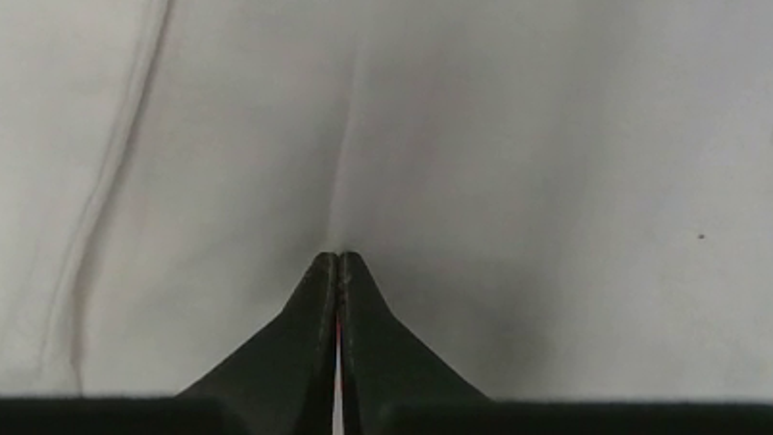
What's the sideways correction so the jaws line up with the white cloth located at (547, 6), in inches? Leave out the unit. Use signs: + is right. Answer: +1.4
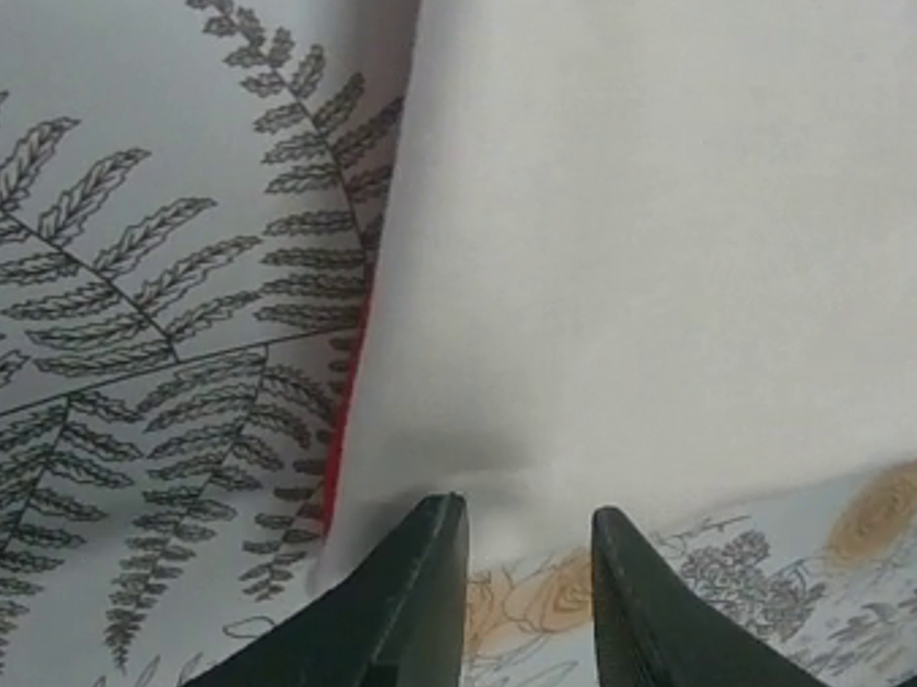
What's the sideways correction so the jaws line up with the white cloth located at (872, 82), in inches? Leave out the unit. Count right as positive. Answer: +2.0
